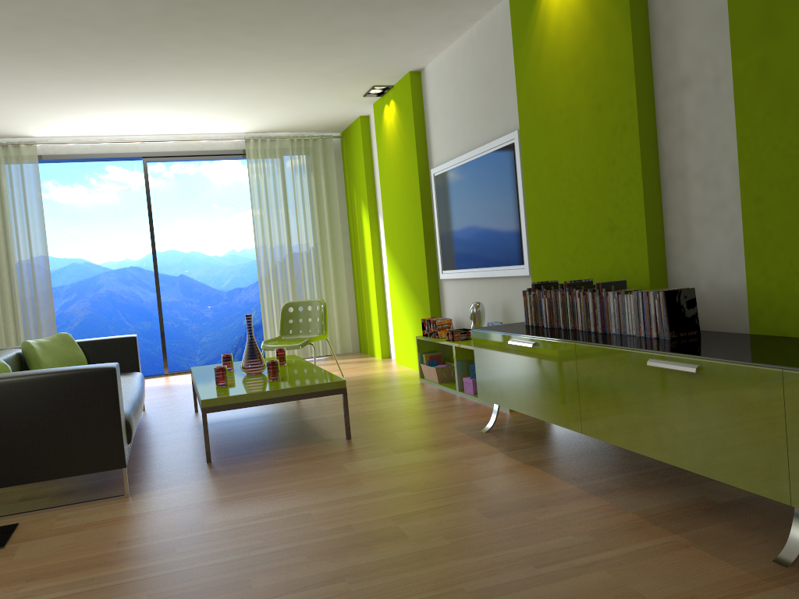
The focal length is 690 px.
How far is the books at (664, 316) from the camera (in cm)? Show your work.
Endpoints: (666, 288), (666, 339)
Actual size ≈ 20.5 cm
Size in pixels = 339 - 288 = 51 px
Depth = focal length · actual size / size in pixels = 690 · 20.5 / 51 = 277.4 cm
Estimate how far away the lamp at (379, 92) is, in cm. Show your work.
Endpoints: (363, 97), (392, 86)
Actual size ≈ 28.5 cm
Size in pixels = √((392 - 363)² + (97 - 86)²) = 31 px
Depth = focal length · actual size / size in pixels = 690 · 28.5 / 31 = 634.4 cm
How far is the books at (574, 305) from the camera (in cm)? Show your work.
Endpoints: (578, 279), (578, 330)
Actual size ≈ 25.6 cm
Size in pixels = 330 - 279 = 51 px
Depth = focal length · actual size / size in pixels = 690 · 25.6 / 51 = 346.4 cm
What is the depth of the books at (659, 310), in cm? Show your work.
Endpoints: (657, 289), (661, 338)
Actual size ≈ 20.7 cm
Size in pixels = √((661 - 657)² + (338 - 289)²) = 49 px
Depth = focal length · actual size / size in pixels = 690 · 20.7 / 49 = 291.5 cm
